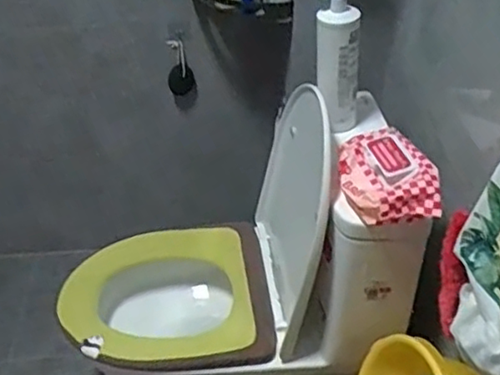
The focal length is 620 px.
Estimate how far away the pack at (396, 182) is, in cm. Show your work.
Endpoints: (338, 175), (439, 175)
Physical size ≈ 16.2 cm
Size in the image = 439 - 338 = 101 px
Depth = focal length · physical size / size in the image = 620 · 16.2 / 101 = 99.4 cm
